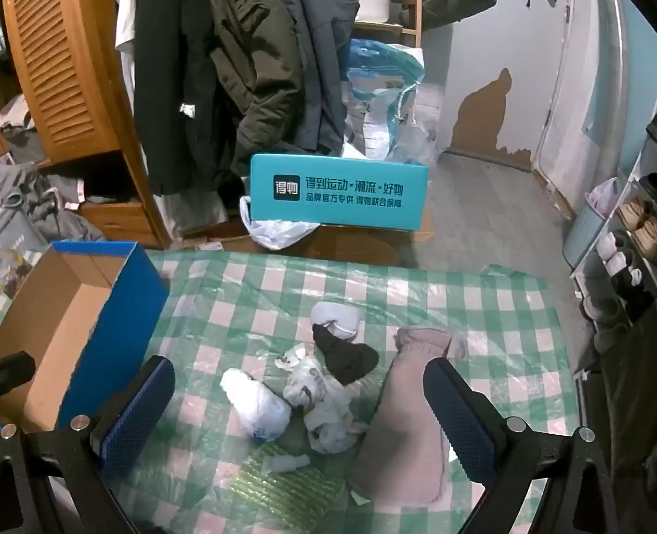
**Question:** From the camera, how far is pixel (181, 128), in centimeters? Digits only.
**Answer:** 54.9

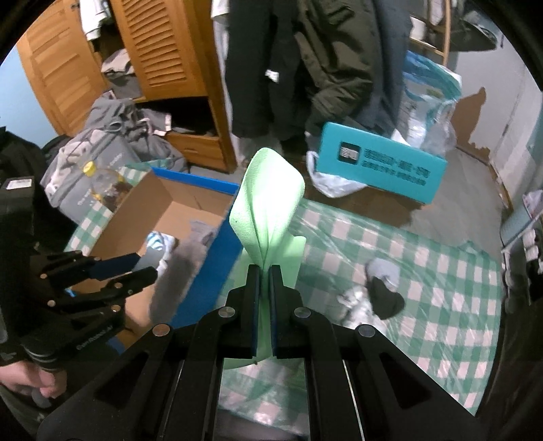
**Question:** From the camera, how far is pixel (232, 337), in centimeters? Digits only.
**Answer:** 6.9

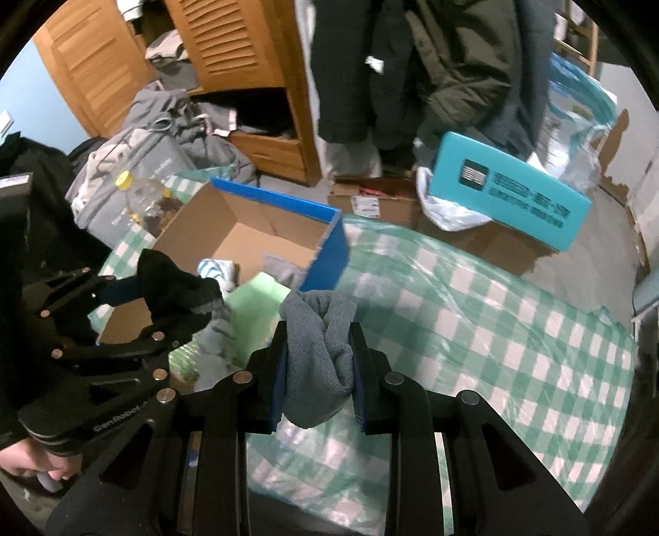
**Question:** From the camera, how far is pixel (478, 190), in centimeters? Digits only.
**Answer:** 39.1

